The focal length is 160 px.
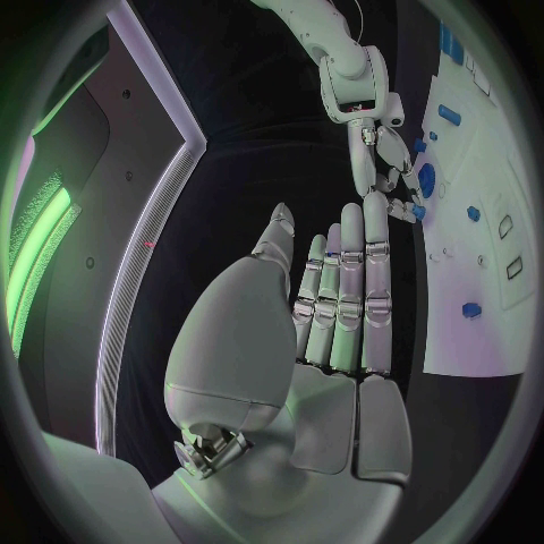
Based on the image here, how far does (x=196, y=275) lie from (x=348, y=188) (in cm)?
77.3

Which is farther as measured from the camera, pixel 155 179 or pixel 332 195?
pixel 155 179

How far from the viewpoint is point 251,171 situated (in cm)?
79.8

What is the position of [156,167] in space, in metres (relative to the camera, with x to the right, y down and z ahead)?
(-0.930, -0.664, 0.891)

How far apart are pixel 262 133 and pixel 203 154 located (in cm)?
57.6

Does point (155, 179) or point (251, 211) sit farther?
point (155, 179)

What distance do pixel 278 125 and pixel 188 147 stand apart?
2.555ft

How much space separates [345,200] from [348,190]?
0.042m

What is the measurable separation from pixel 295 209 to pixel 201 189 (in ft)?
2.284

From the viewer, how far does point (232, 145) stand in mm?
974

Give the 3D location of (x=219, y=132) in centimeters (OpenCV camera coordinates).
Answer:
(-46.8, -94.3, 103.8)

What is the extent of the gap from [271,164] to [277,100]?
44.4cm

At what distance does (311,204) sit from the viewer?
0.607 metres

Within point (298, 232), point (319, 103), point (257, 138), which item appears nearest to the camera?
point (298, 232)

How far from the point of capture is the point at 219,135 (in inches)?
41.70

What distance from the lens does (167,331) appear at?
66.9 cm

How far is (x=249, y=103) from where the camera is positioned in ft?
2.728

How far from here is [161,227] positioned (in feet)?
3.127

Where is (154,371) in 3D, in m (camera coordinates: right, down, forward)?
(-0.658, 0.433, 0.620)

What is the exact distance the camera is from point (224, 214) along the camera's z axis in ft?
2.491

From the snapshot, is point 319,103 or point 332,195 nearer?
point 332,195

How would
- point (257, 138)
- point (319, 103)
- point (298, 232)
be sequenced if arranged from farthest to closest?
point (257, 138) → point (319, 103) → point (298, 232)

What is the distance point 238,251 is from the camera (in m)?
0.657
